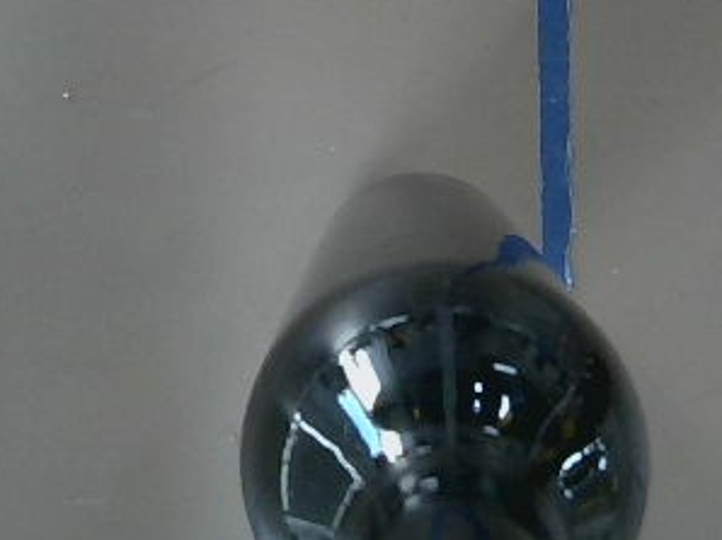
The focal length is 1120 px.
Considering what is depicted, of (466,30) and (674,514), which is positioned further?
(674,514)

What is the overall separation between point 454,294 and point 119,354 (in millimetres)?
206

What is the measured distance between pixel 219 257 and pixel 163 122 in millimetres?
47

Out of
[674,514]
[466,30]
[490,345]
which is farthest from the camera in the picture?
[674,514]

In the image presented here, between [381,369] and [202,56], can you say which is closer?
[381,369]

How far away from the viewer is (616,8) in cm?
34.8

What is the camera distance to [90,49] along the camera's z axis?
1.153 ft

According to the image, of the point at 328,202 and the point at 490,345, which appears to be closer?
the point at 490,345

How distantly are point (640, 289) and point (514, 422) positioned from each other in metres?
0.202

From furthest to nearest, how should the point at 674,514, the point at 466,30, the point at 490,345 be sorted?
the point at 674,514 → the point at 466,30 → the point at 490,345

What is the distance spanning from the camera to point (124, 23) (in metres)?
0.350

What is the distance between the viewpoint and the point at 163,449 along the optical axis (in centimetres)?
37.5

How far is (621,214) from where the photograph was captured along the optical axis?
1.179 feet

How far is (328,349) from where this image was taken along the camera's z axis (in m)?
0.190

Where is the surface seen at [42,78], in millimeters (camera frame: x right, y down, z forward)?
(-100, -60, 353)

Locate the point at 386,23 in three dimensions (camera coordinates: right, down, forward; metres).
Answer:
(0.008, -0.077, 0.349)

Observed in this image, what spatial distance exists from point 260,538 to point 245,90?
190mm

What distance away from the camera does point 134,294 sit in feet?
1.198

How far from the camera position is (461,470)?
0.164 m

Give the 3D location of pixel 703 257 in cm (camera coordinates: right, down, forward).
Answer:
(11.1, -0.4, 36.2)

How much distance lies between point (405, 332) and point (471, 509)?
0.127 feet

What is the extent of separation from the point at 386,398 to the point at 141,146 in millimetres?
201

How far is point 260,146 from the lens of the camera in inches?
14.03
